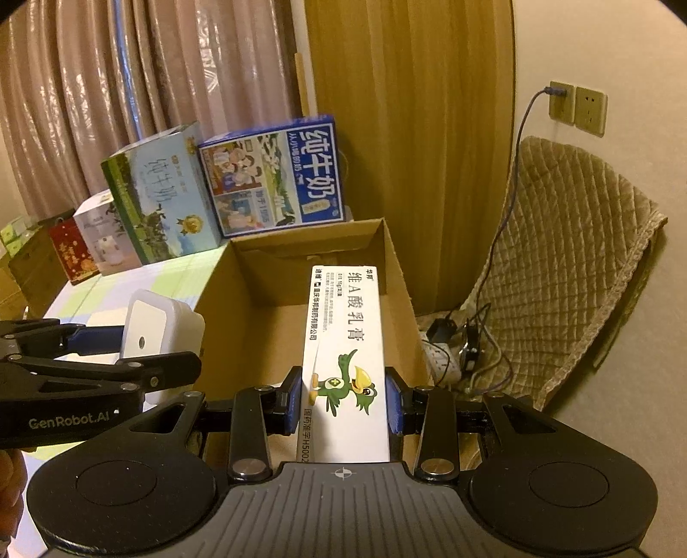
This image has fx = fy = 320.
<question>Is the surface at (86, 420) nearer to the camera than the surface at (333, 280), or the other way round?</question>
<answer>the surface at (86, 420)</answer>
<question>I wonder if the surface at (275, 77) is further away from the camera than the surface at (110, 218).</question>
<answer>yes</answer>
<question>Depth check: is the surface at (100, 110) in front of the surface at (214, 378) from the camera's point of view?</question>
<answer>no</answer>
